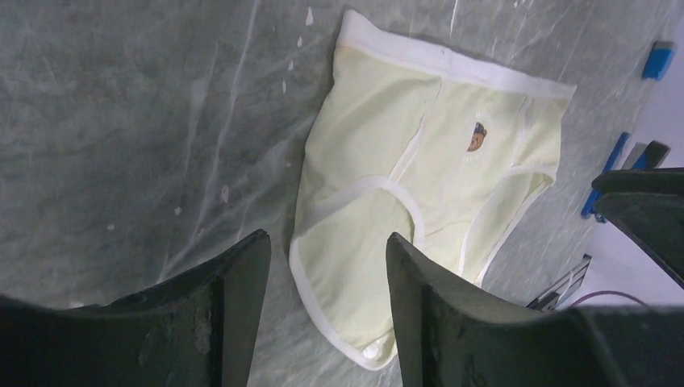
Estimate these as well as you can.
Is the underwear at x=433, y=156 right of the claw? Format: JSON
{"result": true}

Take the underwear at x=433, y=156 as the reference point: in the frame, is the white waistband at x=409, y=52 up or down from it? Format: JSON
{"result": "up"}

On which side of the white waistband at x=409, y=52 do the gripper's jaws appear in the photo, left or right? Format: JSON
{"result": "left"}

